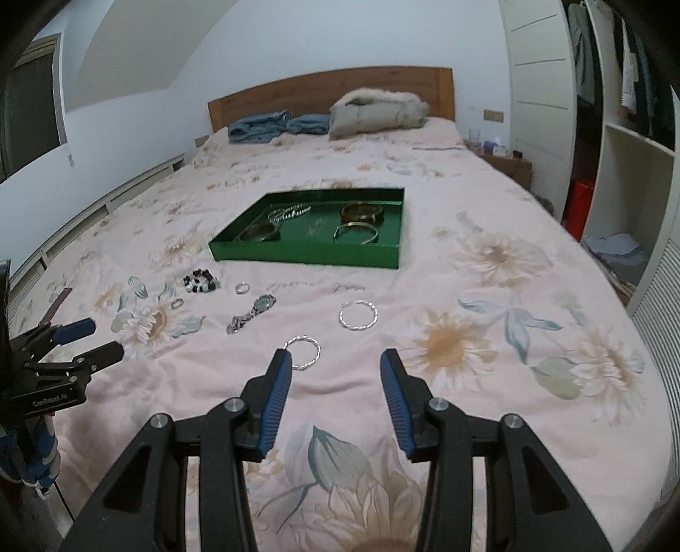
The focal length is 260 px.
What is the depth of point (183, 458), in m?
0.060
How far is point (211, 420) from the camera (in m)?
0.066
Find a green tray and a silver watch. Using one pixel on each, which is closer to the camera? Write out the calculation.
Green tray: at (306, 254), depth ~ 35.0 cm
Silver watch: at (250, 317), depth ~ 29.0 cm
Comparison: 29.0 < 35.0
Closer to the camera: silver watch
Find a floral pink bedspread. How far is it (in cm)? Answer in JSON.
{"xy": [488, 339], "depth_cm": 21.4}
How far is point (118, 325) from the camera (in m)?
0.293
